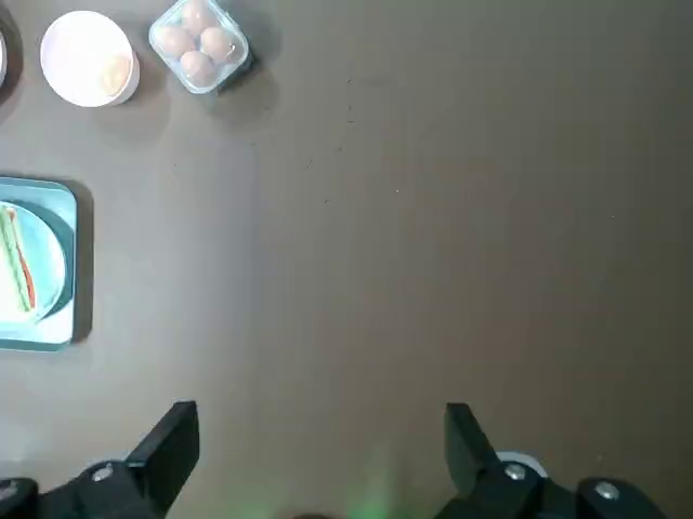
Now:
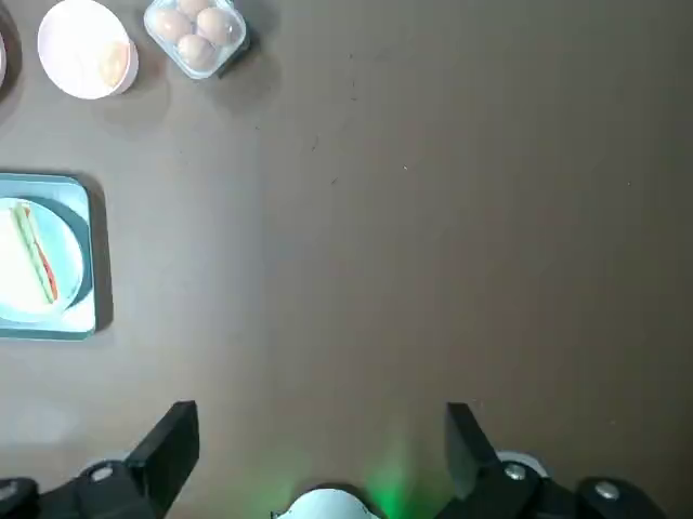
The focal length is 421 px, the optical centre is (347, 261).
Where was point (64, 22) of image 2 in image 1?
[70, 32]
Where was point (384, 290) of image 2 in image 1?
[373, 311]
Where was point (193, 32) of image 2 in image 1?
[196, 49]
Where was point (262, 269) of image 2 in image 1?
[250, 285]
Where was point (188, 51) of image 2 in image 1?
[190, 66]
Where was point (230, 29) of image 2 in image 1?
[232, 48]
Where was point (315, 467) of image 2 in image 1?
[294, 496]
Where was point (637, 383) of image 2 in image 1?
[622, 414]
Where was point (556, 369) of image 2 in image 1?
[542, 398]
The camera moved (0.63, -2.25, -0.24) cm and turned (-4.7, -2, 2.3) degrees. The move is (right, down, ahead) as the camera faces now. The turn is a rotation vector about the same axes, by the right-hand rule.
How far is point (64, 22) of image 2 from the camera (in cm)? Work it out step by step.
Same point in image 1: (70, 32)
Lens distortion: small
Without the rotation = (70, 32) rotated by (4.7, 2, -2.3) degrees = (68, 3)
Shift in y = 3 - 22 = -19 px
Pixels from centre = 3 - 261 = -258 px
Depth = (focal length · move down - pixels from centre · move ahead) / shift = (421 · (-2.25) - (-258) · (-0.24)) / (-19) = (-947.25 - 61.92) / (-19) = -1009.17 / (-19) = 53.1 cm
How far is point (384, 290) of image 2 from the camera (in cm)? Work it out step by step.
Same point in image 1: (373, 311)
Lens distortion: small
Without the rotation = (373, 311) rotated by (4.7, 2, -2.3) degrees = (389, 275)
Shift in y = 275 - 290 = -15 px
Pixels from centre = 275 - 261 = 14 px
Depth = (focal length · move down - pixels from centre · move ahead) / shift = (421 · (-2.25) - 14 · (-0.24)) / (-15) = (-947.25 - (-3.36)) / (-15) = -943.89 / (-15) = 62.9 cm
